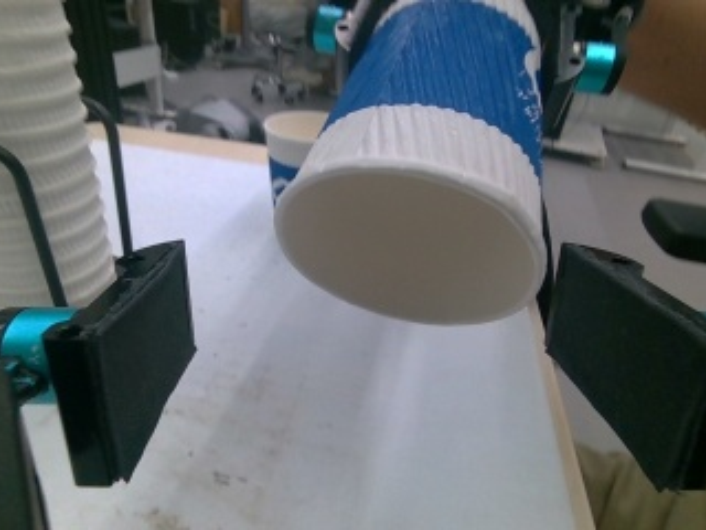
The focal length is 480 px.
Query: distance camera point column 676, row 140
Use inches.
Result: 130.1
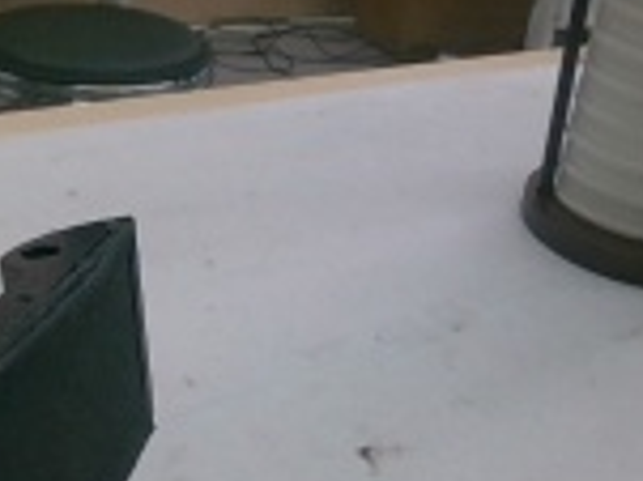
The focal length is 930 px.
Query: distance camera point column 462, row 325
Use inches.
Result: 12.4
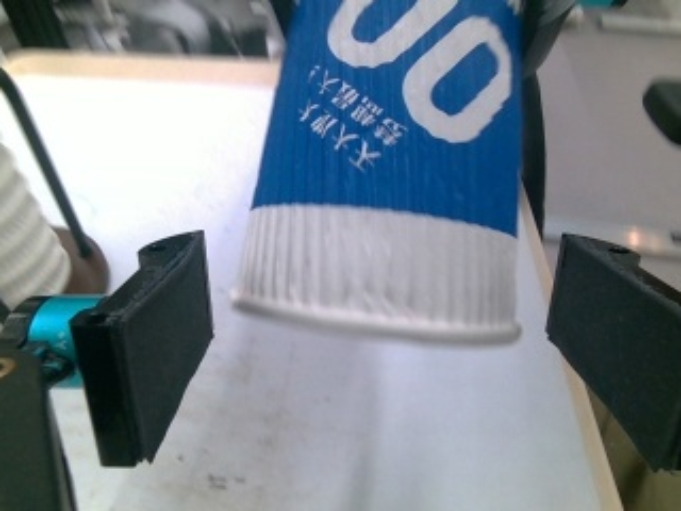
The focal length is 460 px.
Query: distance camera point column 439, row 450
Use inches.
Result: 8.2
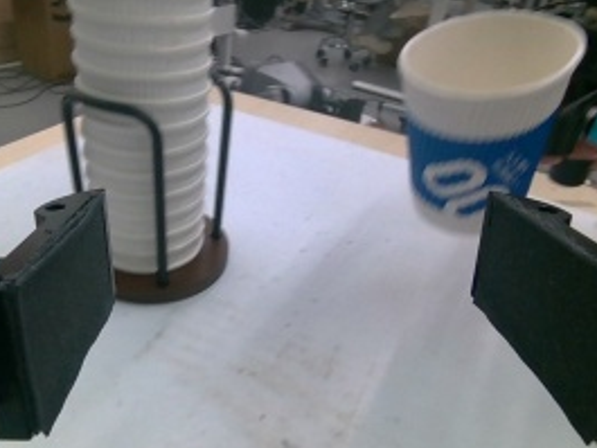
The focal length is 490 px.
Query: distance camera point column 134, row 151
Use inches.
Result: 10.5
